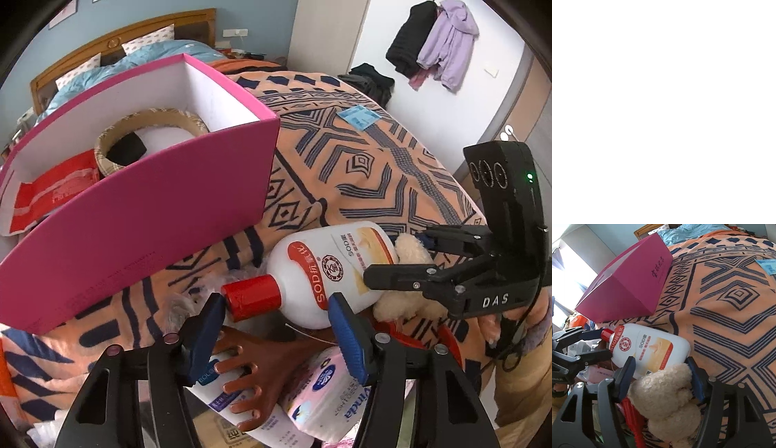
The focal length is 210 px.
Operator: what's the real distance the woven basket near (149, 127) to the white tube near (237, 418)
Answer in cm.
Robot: 34.5cm
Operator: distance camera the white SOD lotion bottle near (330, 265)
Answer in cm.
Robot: 13.6cm
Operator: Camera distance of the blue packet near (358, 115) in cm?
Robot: 34.3cm
